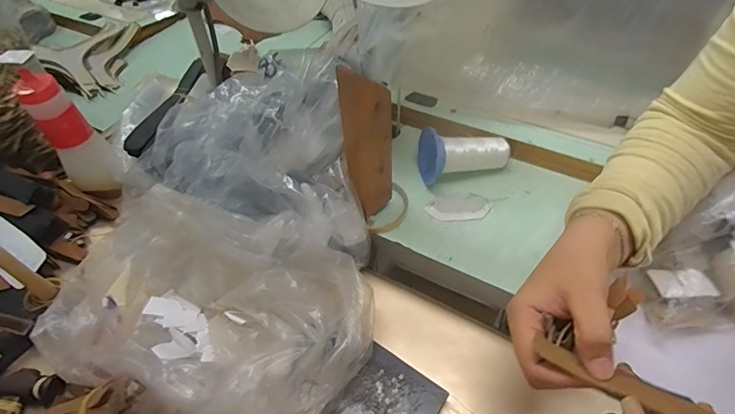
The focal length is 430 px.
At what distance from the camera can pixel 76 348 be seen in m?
0.39

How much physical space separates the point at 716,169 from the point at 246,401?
0.48 meters

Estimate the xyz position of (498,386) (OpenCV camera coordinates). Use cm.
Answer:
(13.0, 17.9, 42.5)

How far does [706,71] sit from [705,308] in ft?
0.72

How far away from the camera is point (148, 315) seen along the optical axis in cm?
45.7

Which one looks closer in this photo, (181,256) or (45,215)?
(181,256)

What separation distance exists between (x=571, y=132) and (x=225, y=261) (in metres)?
0.47

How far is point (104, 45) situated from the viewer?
2.437ft

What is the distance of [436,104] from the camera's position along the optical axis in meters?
0.61

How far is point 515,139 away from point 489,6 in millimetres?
173

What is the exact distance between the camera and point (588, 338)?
0.885 ft

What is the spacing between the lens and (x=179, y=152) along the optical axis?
46.8 centimetres

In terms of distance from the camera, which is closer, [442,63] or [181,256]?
[181,256]

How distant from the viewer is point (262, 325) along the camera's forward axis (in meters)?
0.42

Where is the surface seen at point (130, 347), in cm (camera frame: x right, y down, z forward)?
(-21.8, 12.8, 39.0)

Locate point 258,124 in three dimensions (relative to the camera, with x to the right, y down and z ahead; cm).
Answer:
(-10.3, -7.8, 40.1)

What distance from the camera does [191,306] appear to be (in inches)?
18.55

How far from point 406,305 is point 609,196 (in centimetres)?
23.6

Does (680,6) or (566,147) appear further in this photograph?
(566,147)

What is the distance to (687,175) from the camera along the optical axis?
397mm

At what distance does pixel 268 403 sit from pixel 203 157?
0.25m

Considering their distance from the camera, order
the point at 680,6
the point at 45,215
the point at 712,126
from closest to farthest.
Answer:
the point at 712,126 → the point at 680,6 → the point at 45,215

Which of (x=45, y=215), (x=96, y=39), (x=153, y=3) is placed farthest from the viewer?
(x=153, y=3)
